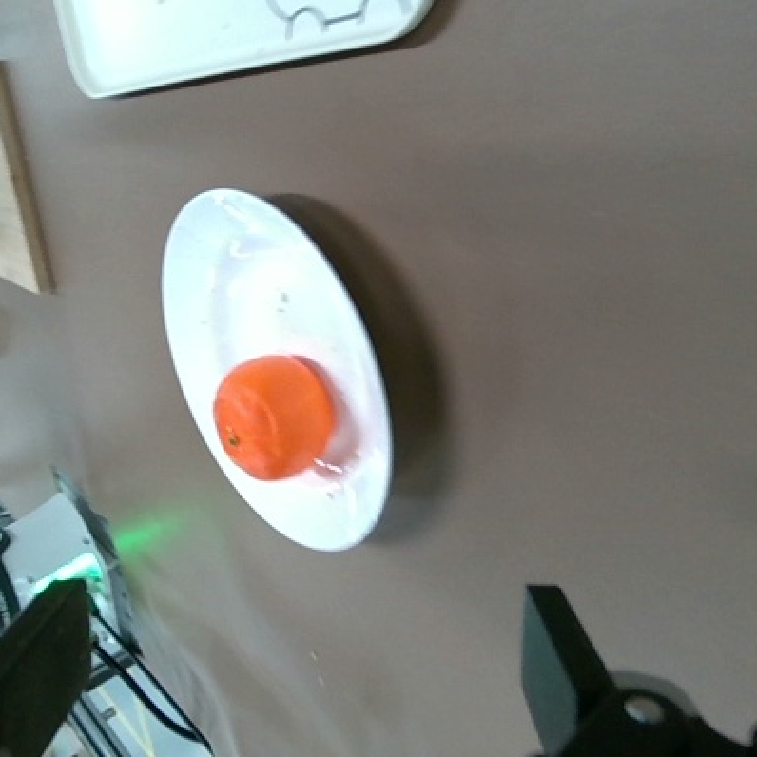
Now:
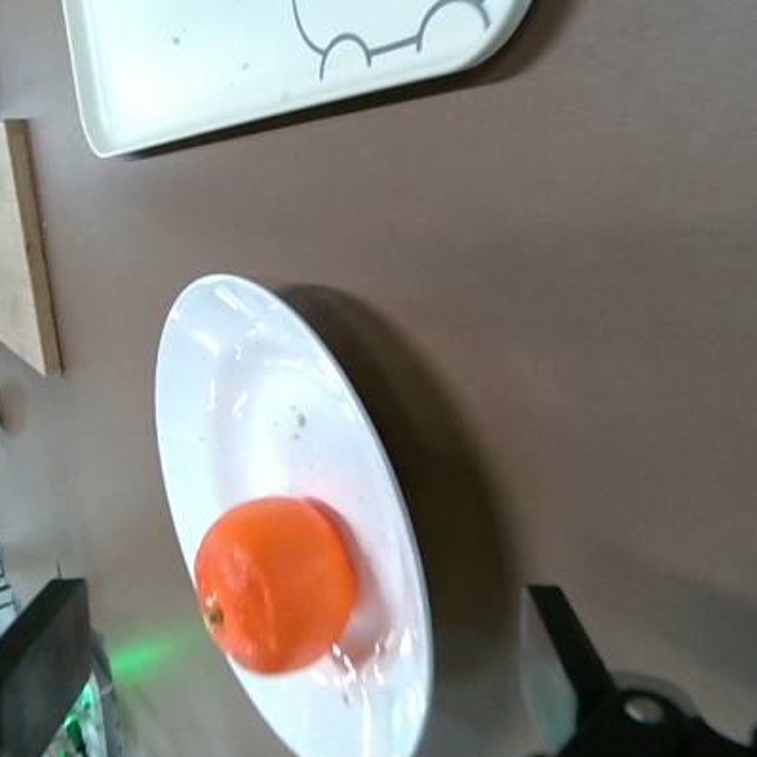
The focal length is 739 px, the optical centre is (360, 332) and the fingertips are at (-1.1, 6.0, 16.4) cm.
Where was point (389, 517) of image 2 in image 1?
[358, 359]
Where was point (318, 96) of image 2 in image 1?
[287, 53]
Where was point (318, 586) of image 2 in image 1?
[307, 412]
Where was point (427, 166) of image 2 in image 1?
[370, 105]
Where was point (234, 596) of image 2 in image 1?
[247, 422]
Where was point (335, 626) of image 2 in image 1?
[320, 442]
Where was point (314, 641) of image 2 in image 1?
[307, 451]
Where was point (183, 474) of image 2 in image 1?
[190, 353]
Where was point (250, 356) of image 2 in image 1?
[243, 252]
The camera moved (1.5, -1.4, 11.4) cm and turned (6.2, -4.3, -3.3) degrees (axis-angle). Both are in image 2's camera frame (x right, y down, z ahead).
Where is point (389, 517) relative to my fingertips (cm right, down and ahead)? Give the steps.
Same point in image 1: (358, 359)
Lens distortion: small
Without the rotation = (358, 359) rotated by (-6.2, 4.3, 3.3) degrees = (410, 441)
Parallax in y = 441 - 517 = -76 px
Pixels from centre = 441 - 332 = 109 px
Depth = (focal length · move down - pixels from centre · move ahead) / parallax = (739 · (-1.4) - 109 · 11.4) / (-76) = (-1034.6 - 1242.6) / (-76) = -2277.2 / (-76) = 30.0 cm
Right of the camera = (x - centre x) · depth / focal length = (389 - 360) · 30.0 / 739 = 1.2 cm
Down from the camera = (y - centre y) · depth / focal length = (517 - 332) · 30.0 / 739 = 7.5 cm
From the fingertips = (right, down, depth) - fingertips = (1.2, 7.5, 30.0) - (-1.1, 6.0, 16.4) = (2.3, 1.5, 13.6) cm
Between the fingers? no
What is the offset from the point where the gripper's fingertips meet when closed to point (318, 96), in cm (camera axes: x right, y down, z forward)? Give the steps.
Same point in image 1: (287, 53)
Lens distortion: small
Without the rotation = (287, 53) rotated by (-6.2, 4.3, 3.3) degrees = (358, 140)
Parallax in y = 140 - 96 = 44 px
Pixels from centre = 140 - 332 = -192 px
Depth = (focal length · move down - pixels from centre · move ahead) / parallax = (739 · (-1.4) - (-192) · 11.4) / 44 = (-1034.6 - (-2188.8)) / 44 = 1154.2 / 44 = 26.2 cm
Right of the camera = (x - centre x) · depth / focal length = (318 - 360) · 26.2 / 739 = -1.5 cm
Down from the camera = (y - centre y) · depth / focal length = (96 - 332) · 26.2 / 739 = -8.4 cm
From the fingertips = (right, down, depth) - fingertips = (-1.5, -8.4, 26.2) - (-1.1, 6.0, 16.4) = (-0.4, -14.4, 9.8) cm
Between the fingers? no
